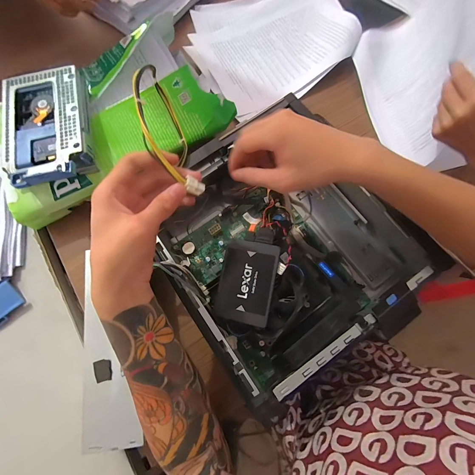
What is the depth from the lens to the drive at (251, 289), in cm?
31.4
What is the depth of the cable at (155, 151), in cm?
29.1
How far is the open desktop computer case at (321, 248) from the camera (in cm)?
35.6
